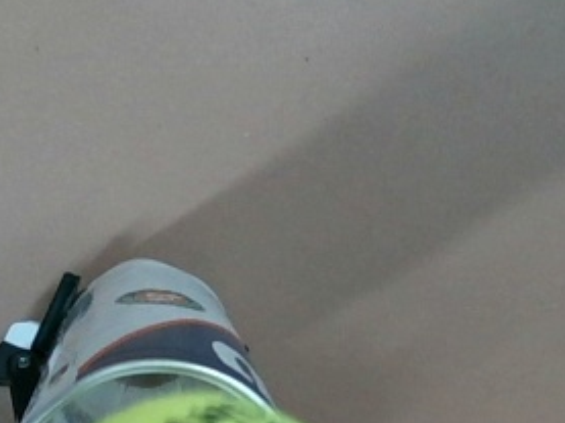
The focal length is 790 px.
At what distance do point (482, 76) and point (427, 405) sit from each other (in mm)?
163

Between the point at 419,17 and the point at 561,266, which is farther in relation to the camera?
the point at 561,266

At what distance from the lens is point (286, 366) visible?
1.263 feet

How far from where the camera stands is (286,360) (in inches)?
15.13

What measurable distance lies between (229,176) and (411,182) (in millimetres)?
86

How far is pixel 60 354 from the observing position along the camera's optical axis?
261 mm

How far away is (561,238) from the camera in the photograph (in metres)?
0.395

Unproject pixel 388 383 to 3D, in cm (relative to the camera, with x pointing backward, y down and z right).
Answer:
(-39.4, 8.7, 5.3)

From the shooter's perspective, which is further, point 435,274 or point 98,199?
point 435,274

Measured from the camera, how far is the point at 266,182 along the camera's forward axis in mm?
370

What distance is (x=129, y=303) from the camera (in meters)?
0.278

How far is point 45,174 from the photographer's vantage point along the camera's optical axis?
35.6cm

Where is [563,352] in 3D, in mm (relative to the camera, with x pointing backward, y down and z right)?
(-405, 73, 145)

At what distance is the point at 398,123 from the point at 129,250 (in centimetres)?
13.8

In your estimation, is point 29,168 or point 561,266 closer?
point 29,168

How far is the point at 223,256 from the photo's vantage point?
373 millimetres

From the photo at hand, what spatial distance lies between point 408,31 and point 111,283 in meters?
0.175

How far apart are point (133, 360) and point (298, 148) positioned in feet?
0.596

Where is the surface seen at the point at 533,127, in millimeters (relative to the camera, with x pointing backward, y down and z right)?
(-384, -39, 118)

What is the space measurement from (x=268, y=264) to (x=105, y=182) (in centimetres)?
8.5

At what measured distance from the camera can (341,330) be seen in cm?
38.6
